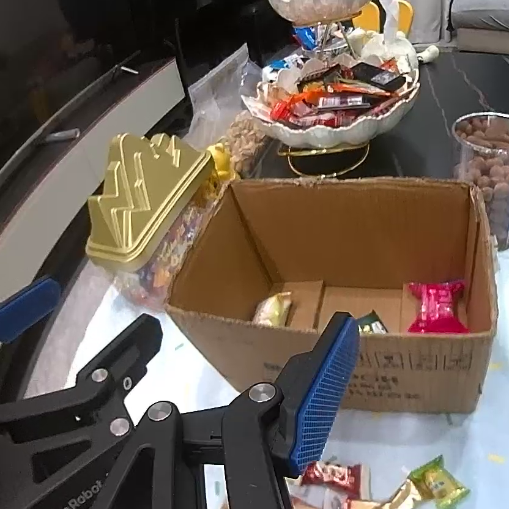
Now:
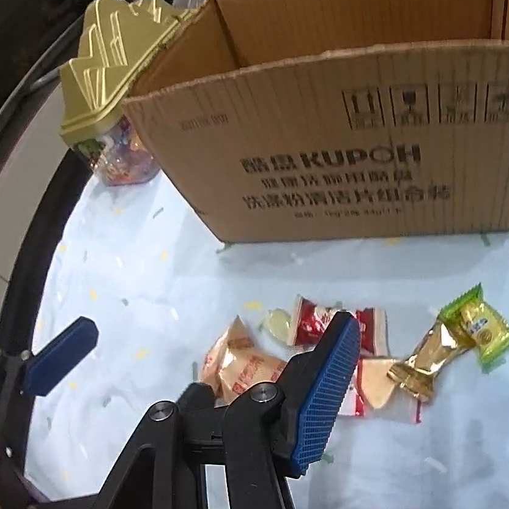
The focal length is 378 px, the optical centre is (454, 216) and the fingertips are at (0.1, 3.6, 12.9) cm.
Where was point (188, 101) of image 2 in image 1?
[224, 328]
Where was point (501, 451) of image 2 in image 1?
out of view
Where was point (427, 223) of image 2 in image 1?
[404, 407]
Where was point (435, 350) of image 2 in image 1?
[404, 499]
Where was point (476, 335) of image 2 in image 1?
[435, 492]
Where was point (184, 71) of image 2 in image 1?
[208, 269]
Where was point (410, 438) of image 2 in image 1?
out of view
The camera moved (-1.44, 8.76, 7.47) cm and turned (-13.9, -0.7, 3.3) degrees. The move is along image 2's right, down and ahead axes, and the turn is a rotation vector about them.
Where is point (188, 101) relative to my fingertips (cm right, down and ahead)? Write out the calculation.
In image 1: (224, 328)
Lens distortion: too large to triangulate
Depth by eye ≈ 14.7 cm
Right of the camera ≈ -13.2 cm
Down from the camera ≈ -5.7 cm
From the fingertips = (right, down, depth) - fingertips = (-13.2, -5.7, 14.7) - (0.1, 3.6, 12.9) = (-13.3, -9.3, 1.8) cm
Would the fingertips close on that exact spot? no
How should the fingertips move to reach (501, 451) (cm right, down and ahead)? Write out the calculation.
In image 1: out of view, so can't triangulate
Depth by eye ≈ 18.7 cm
Right of the camera ≈ 2.7 cm
Down from the camera ≈ 13.6 cm
From the fingertips = (right, down, depth) - fingertips = (2.7, 13.6, 18.7) - (0.1, 3.6, 12.9) = (2.6, 10.0, 5.8) cm
Would the fingertips close on that exact spot? no
